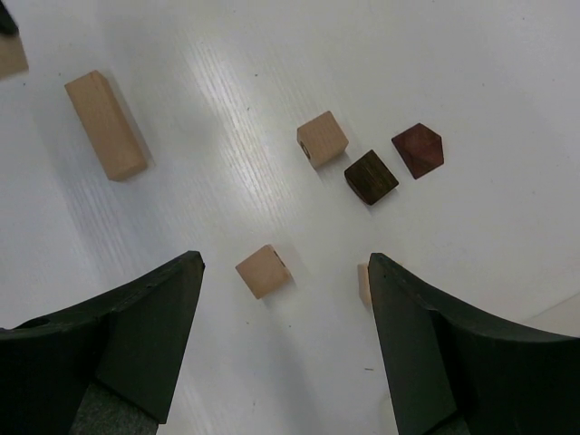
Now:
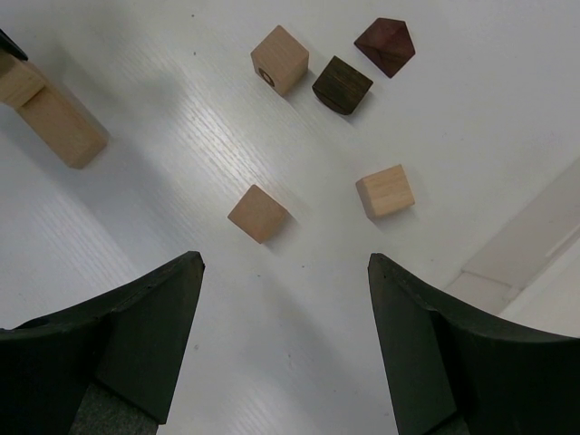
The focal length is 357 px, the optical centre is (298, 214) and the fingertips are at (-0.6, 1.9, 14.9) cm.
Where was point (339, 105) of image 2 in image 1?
[363, 195]
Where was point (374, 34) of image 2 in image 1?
[411, 139]
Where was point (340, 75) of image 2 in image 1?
[371, 169]
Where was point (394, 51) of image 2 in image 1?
[425, 158]
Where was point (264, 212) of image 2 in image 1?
[269, 271]
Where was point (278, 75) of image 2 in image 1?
[316, 152]
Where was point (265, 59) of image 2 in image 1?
[308, 136]
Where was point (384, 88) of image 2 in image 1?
[408, 187]
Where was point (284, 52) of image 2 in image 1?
[326, 135]
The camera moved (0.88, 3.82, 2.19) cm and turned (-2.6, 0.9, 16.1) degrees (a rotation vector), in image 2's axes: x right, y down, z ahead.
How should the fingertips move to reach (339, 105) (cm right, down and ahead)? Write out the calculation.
Match in image 1: (363, 195)
Lens distortion: small
Without the rotation = (363, 195) rotated by (2.6, -0.9, -16.1) degrees = (347, 162)
Shift in y = 162 − 105 = 57 px
Pixels from centre = 162 − 214 = -52 px
Depth = (focal length × move down − pixels from centre × move ahead) / shift = (357 × 3.82 − (-52) × 2.19) / 57 = (1363.74 − (-113.88)) / 57 = 1477.62 / 57 = 25.9 cm
Right of the camera = (x − centre x) × depth / focal length = (339 − 298) × 25.9 / 357 = 3.0 cm
Down from the camera = (y − centre y) × depth / focal length = (105 − 214) × 25.9 / 357 = -7.9 cm
From the fingertips = (right, down, depth) − fingertips = (3.0, -7.9, 25.9) − (-0.6, 1.9, 14.9) = (3.6, -9.8, 11.0) cm
Between the fingers? no
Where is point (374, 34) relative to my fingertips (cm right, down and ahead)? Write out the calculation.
Match in image 1: (411, 139)
Lens distortion: small
Without the rotation = (411, 139) rotated by (2.6, -0.9, -16.1) degrees = (379, 94)
Shift in y = 94 − 34 = 60 px
Pixels from centre = 94 − 214 = -120 px
Depth = (focal length × move down − pixels from centre × move ahead) / shift = (357 × 3.82 − (-120) × 2.19) / 60 = (1363.74 − (-262.8)) / 60 = 1626.54 / 60 = 27.1 cm
Right of the camera ≈ 5.9 cm
Down from the camera ≈ -13.9 cm
From the fingertips = (right, down, depth) − fingertips = (5.9, -13.9, 27.1) − (-0.6, 1.9, 14.9) = (6.5, -15.8, 12.2) cm
Between the fingers? no
